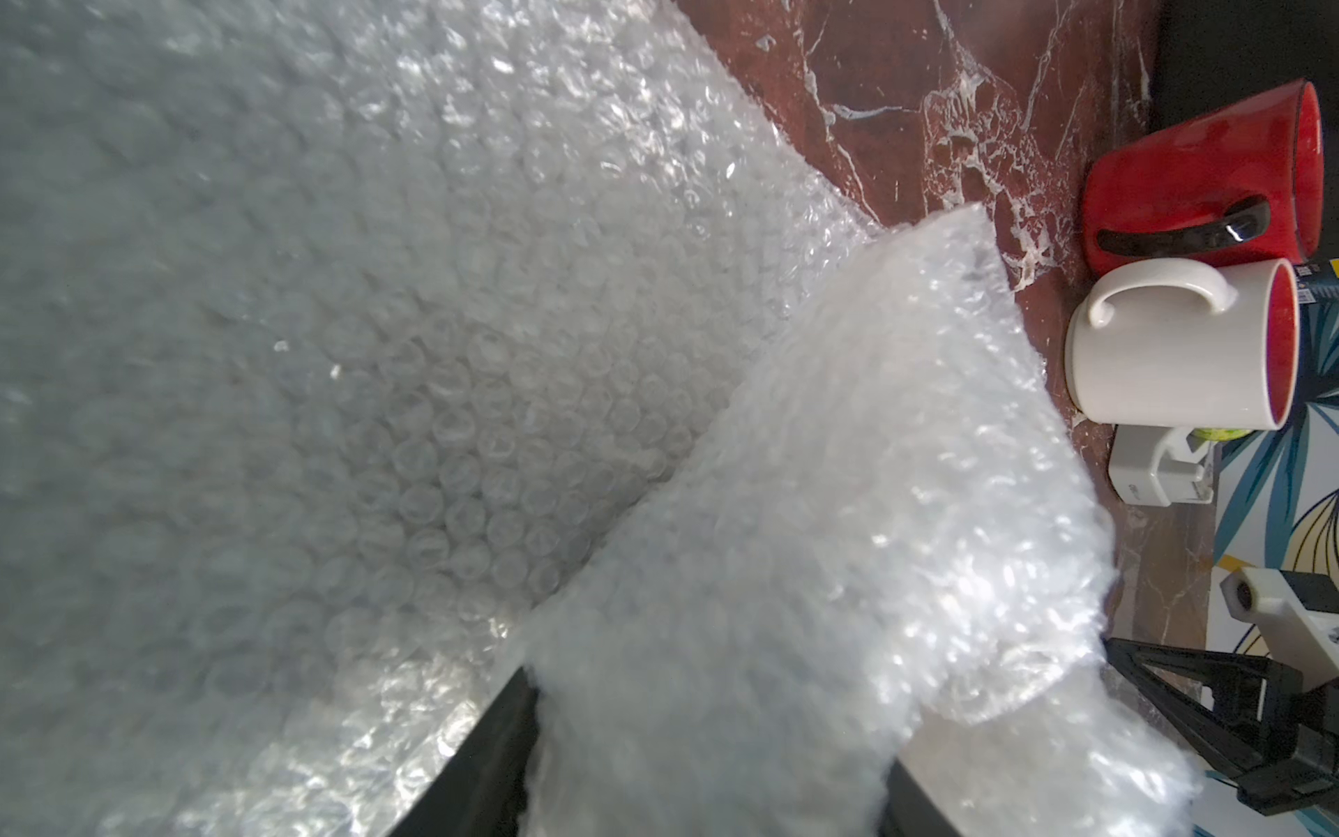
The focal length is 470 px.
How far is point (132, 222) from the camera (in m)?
0.084
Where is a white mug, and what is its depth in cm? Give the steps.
Position in the image: (1183, 333)
Opposite edges: (1181, 426), (1183, 259)
Size in the image = √((1183 - 1181)² + (426 - 259)²) = 167 px
True size ≈ 9.2 cm
Distance = focal length · true size / size in the image = 470 · 9.2 / 167 = 25.9 cm
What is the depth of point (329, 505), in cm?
10.4
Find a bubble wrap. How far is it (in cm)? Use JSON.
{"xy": [411, 257], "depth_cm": 10.2}
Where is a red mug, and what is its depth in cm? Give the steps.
Position in the image: (1211, 193)
Opposite edges: (1198, 117), (1207, 262)
Size in the image = √((1207 - 1198)² + (262 - 117)²) = 145 px
True size ≈ 8.3 cm
Distance = focal length · true size / size in the image = 470 · 8.3 / 145 = 26.9 cm
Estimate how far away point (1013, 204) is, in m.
0.263
